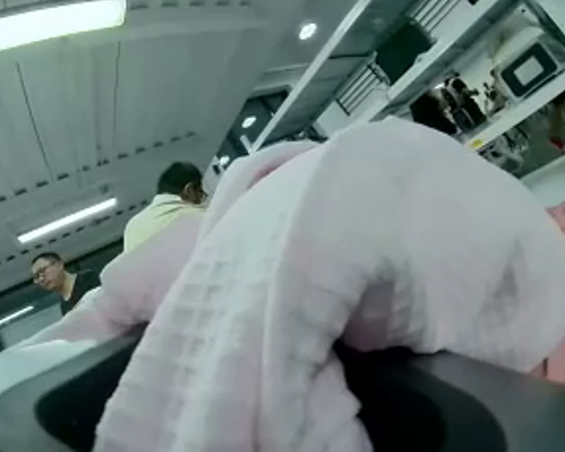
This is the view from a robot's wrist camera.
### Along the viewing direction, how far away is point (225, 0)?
Point (225, 0) sits about 186.5 centimeters away.

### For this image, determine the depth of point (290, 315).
Close to 6.9 centimeters.

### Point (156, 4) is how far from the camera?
The camera is 153.7 centimeters from point (156, 4).

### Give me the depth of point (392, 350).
8.3 centimeters from the camera.

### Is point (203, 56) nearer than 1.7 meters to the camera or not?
Nope

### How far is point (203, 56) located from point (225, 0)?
Approximately 54.6 centimeters.

